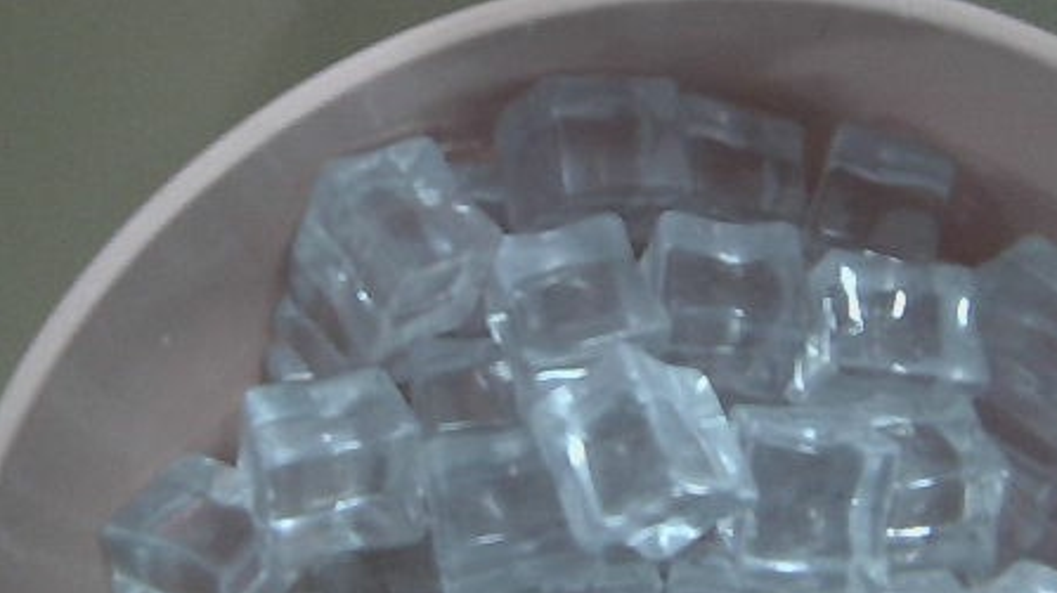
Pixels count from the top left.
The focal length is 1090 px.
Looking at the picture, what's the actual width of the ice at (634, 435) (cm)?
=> Approx. 2.7 cm
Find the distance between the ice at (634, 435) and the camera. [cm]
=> Approx. 16.3 cm
